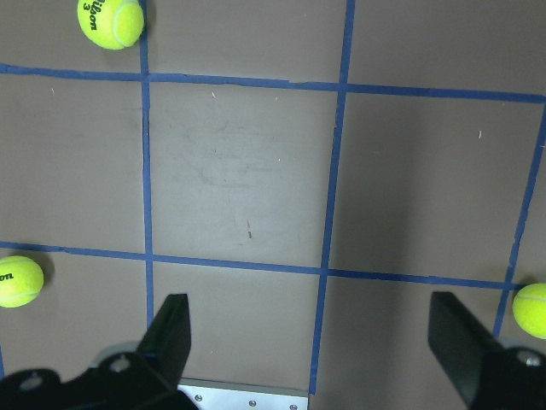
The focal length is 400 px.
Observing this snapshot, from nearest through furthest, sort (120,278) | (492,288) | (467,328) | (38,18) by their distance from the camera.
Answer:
(467,328) → (38,18) → (492,288) → (120,278)

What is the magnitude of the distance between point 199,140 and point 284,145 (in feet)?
0.350

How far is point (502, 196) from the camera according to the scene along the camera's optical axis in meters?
0.491

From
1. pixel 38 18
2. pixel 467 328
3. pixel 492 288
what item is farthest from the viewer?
pixel 492 288

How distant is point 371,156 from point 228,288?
0.852 ft

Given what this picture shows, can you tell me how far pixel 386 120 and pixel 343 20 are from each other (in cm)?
12.5

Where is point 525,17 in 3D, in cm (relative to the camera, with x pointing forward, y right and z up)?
(43.6, 27.0, 20.4)

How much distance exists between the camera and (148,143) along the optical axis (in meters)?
0.503

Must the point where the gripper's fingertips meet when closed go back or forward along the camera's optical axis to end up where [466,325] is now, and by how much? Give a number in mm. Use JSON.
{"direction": "back", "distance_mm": 42}

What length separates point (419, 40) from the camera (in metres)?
0.450

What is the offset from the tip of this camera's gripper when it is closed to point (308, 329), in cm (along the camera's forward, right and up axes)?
(39.9, 2.8, -13.7)

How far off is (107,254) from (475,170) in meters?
0.491

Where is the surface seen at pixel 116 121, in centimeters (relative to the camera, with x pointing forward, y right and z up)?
(49.8, -20.4, 10.2)

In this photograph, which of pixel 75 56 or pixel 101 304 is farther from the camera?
pixel 101 304

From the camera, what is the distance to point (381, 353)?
1.839ft

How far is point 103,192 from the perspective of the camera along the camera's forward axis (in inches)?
20.66

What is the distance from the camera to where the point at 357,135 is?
48.3cm

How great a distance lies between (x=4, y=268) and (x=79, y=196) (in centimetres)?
12.9

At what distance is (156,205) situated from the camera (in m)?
0.525

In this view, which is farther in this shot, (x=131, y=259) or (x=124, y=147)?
(x=131, y=259)

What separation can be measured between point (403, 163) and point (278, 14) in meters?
0.228

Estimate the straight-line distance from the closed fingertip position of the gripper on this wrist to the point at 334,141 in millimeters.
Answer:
351

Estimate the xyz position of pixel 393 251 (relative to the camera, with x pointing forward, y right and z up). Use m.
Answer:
(0.519, 0.148, -0.063)

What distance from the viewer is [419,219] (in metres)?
0.506

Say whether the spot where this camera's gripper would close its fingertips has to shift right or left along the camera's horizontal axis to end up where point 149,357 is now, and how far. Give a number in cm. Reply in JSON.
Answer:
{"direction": "left", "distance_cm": 4.7}

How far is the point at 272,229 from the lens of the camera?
522 mm
